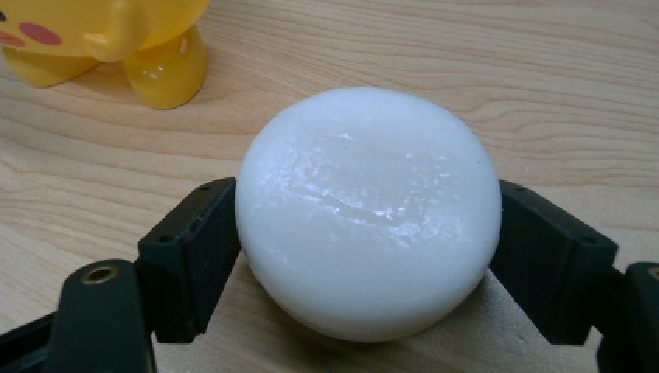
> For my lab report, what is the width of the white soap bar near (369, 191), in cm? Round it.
6
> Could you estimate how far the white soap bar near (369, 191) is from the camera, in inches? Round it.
3
